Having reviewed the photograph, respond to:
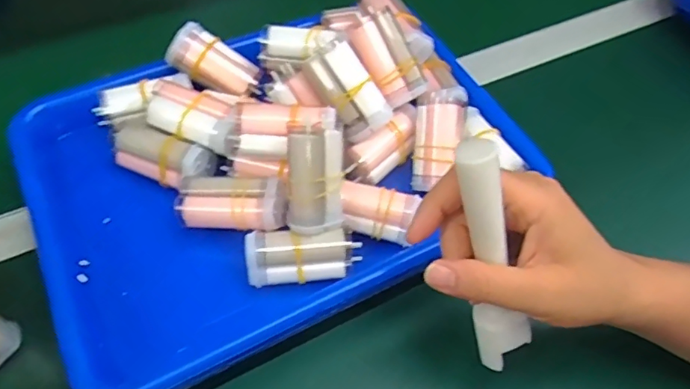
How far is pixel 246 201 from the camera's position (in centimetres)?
34.2

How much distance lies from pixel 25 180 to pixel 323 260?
210 mm

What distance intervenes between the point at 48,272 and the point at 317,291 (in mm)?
163

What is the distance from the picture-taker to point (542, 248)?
0.247 m

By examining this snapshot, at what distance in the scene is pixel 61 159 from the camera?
39.1 cm

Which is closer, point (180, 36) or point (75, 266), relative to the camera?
point (75, 266)

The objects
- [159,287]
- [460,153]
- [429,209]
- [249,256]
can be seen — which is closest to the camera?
[460,153]

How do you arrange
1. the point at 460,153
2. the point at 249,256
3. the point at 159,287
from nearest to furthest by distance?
the point at 460,153 → the point at 249,256 → the point at 159,287

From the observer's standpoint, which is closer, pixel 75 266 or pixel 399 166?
pixel 75 266

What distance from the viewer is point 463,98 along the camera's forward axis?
0.394 meters

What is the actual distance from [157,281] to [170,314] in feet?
0.093

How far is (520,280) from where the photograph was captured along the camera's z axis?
0.241m

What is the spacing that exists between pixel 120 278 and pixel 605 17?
50.8cm

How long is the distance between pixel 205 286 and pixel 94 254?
75 mm

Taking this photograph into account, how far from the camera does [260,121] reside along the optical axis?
34.3cm

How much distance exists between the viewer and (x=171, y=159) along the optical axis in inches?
14.76

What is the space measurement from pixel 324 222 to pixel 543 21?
1071 millimetres

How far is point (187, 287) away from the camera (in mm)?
369

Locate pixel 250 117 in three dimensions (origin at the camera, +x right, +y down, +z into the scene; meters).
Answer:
(-0.059, -0.048, 0.342)

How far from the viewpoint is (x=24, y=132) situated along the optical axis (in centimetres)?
39.0

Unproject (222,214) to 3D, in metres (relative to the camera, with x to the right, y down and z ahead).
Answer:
(-0.078, 0.013, 0.346)

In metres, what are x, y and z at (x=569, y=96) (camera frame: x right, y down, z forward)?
(0.230, -0.100, 0.531)

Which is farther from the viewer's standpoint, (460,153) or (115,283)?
(115,283)
